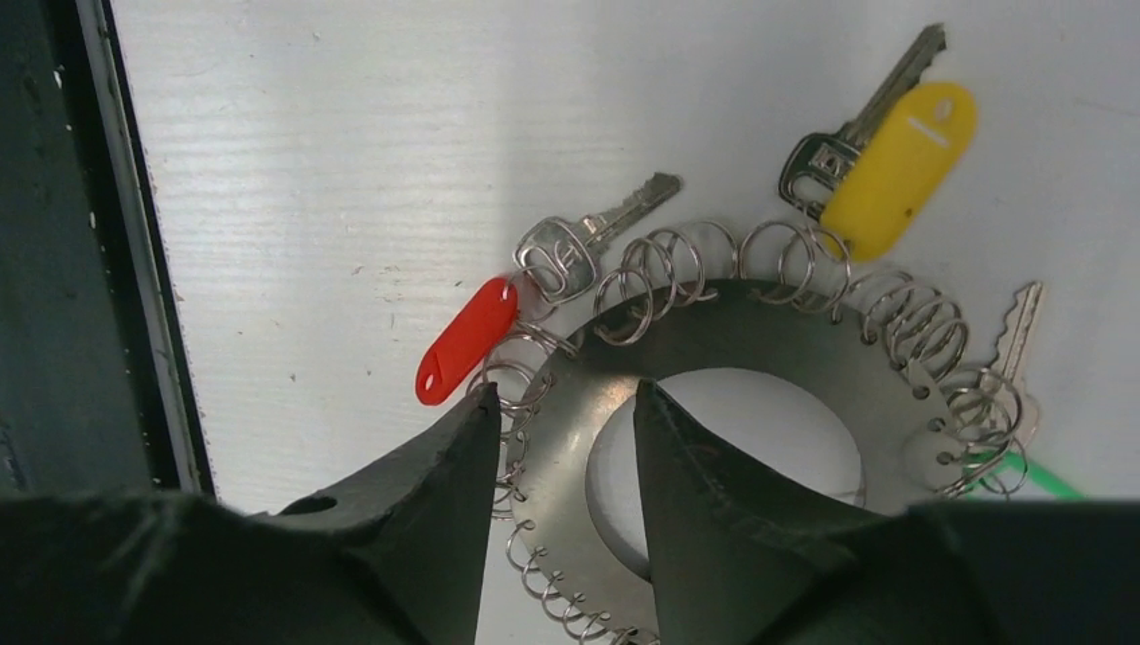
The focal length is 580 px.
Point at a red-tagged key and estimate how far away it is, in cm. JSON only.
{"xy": [465, 340], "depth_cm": 18.0}
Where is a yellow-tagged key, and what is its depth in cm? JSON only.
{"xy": [900, 167], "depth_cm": 14.9}
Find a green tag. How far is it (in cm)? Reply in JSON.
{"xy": [1035, 473], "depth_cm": 17.2}
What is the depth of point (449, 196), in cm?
17.3
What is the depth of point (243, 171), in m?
0.18
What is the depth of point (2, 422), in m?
0.23
